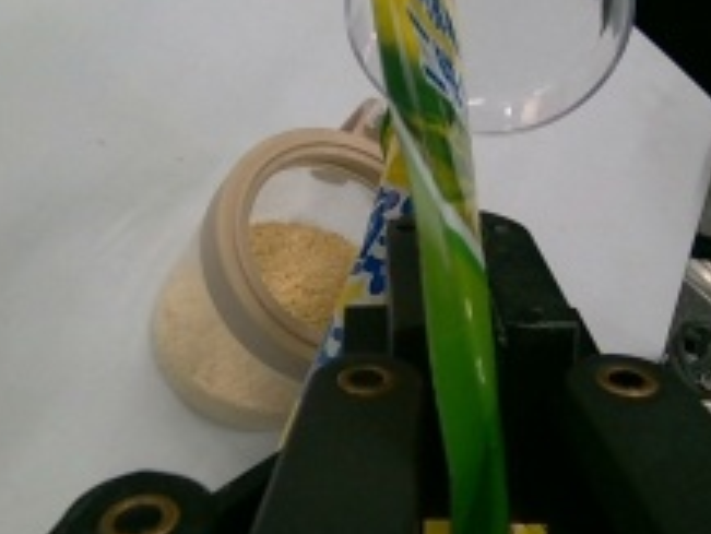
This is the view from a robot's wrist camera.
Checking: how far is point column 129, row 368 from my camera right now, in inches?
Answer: 10.4 in
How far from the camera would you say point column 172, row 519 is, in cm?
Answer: 6.1 cm
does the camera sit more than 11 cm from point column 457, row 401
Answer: no
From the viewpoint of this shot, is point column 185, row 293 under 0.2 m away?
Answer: no
